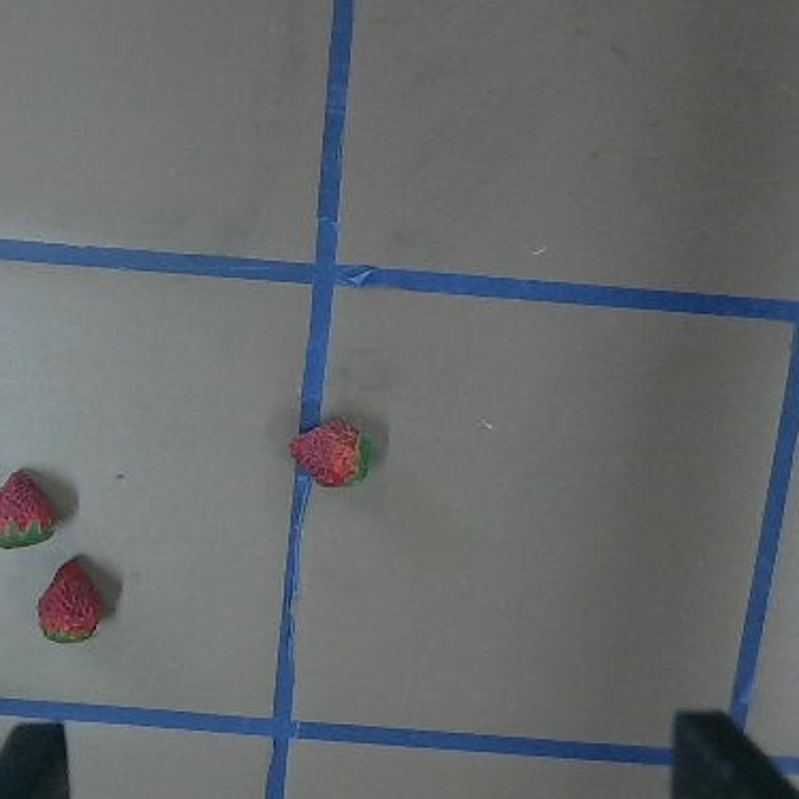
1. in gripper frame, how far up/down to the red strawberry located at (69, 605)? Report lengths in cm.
Shift 8.5 centimetres down.
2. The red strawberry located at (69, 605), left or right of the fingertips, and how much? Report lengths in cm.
Something like 12.3 centimetres to the left.
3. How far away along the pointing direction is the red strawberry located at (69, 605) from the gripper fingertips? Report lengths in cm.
Approx. 31.6 centimetres.
